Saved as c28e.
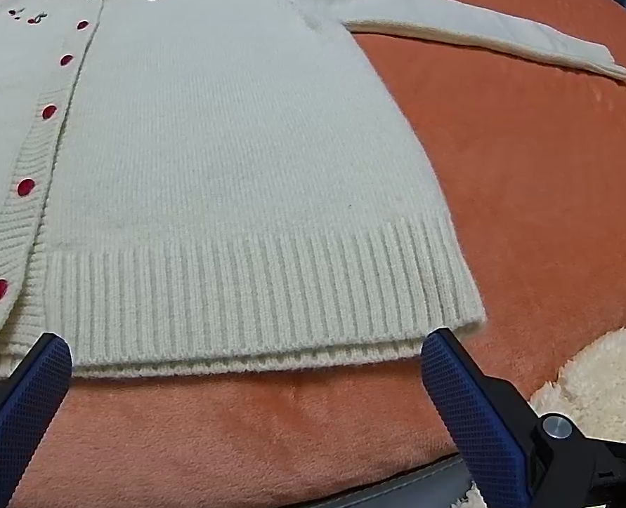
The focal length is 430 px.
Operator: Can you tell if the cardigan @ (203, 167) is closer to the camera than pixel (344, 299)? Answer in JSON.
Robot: {"value": false}
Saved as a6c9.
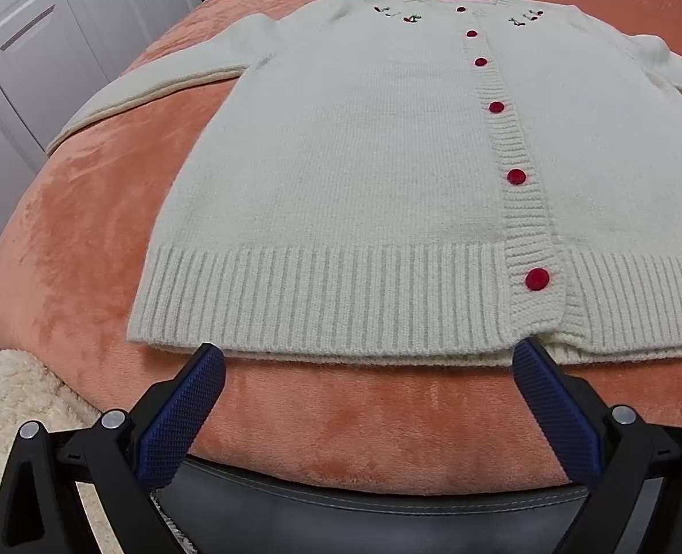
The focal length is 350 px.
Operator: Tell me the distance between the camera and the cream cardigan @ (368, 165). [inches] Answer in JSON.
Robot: {"value_in": 9.0}
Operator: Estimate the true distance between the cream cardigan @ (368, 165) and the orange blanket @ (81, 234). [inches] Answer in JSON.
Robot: {"value_in": 10.2}
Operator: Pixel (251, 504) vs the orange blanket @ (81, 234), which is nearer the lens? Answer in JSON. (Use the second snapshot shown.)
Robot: {"value": "pixel (251, 504)"}
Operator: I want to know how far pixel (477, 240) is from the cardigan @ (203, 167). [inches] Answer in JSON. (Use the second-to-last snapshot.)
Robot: {"value_in": 6.8}
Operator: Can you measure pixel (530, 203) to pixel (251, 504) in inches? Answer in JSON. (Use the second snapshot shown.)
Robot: {"value_in": 9.6}
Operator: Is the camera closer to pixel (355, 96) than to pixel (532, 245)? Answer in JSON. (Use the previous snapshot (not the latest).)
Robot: {"value": false}
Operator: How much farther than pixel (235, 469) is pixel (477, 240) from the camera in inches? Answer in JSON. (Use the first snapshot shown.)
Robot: {"value_in": 3.2}
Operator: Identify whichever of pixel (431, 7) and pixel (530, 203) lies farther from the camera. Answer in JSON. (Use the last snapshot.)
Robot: {"value": "pixel (431, 7)"}
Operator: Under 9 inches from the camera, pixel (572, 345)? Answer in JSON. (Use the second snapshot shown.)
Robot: {"value": true}
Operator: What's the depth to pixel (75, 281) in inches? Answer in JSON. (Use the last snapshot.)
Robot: {"value_in": 9.0}
